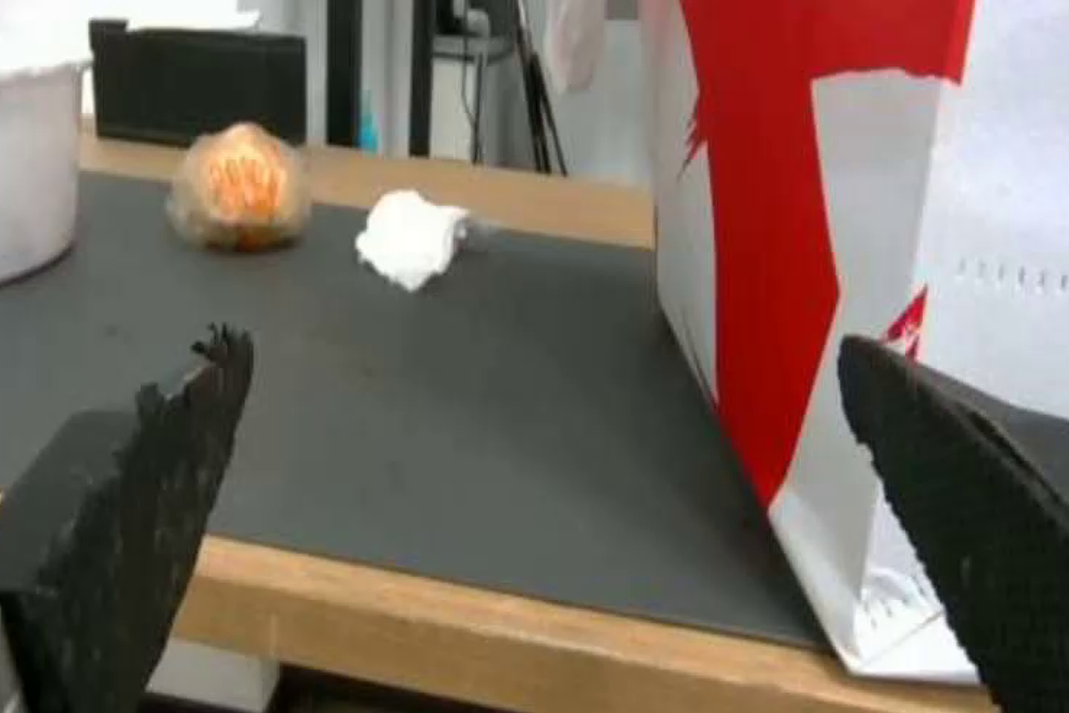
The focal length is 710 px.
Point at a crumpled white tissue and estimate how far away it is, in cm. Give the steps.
Pixel: (412, 238)
Edges: (366, 215), (453, 259)
Size in the image = sqrt((453 - 366)^2 + (259 - 215)^2) = 97 px
Physical size: about 6.9 cm
Distance = focal length * physical size / size in the image = 710 * 6.9 / 97 = 50.5 cm
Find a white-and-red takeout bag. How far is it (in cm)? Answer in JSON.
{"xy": [953, 126], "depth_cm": 18.0}
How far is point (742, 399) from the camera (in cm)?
25.1
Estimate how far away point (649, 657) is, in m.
0.21
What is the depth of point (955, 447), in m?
0.10
